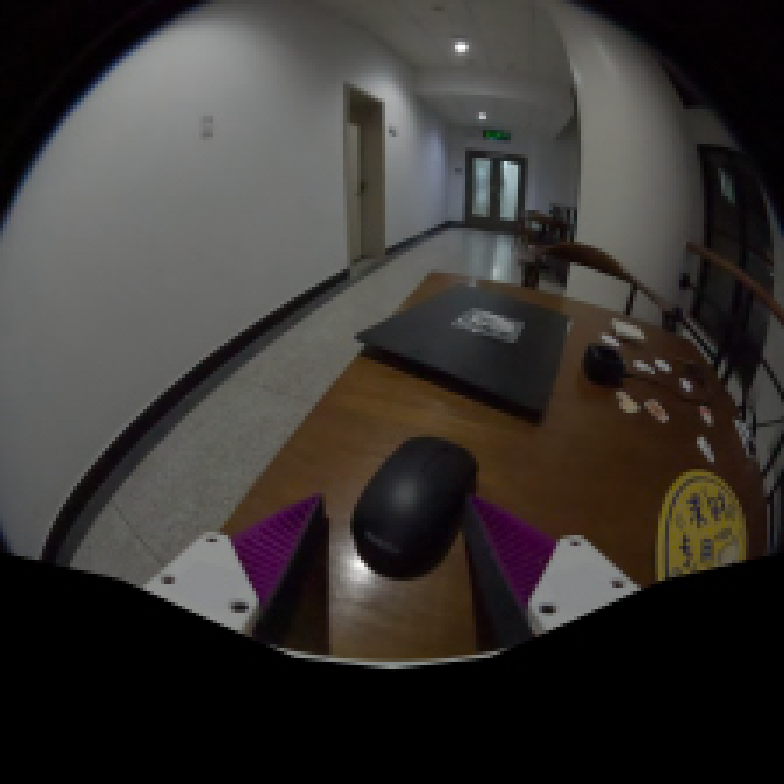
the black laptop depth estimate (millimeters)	344
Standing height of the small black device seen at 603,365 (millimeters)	31
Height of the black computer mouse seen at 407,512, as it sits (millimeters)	62
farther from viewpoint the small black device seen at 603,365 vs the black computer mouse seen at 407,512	small black device
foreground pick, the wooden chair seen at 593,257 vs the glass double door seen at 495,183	wooden chair
